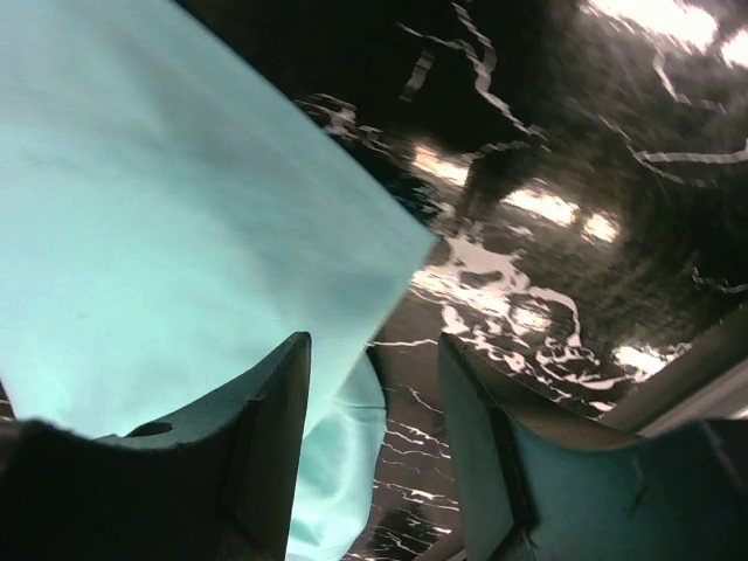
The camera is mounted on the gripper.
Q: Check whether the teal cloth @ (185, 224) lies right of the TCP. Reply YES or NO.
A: NO
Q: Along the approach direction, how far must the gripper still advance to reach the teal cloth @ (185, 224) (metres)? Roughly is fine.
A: 0.04
